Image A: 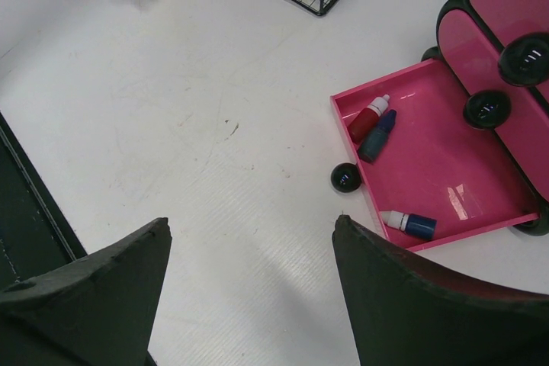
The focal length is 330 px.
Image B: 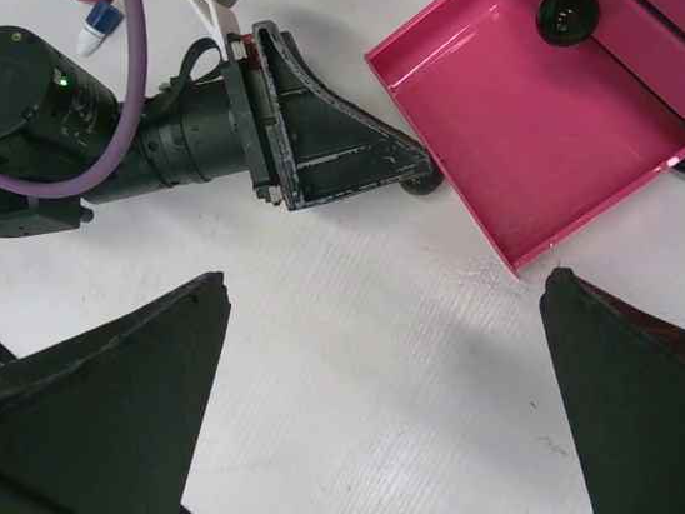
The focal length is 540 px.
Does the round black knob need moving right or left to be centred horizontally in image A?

left

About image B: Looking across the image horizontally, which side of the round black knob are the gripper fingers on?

left

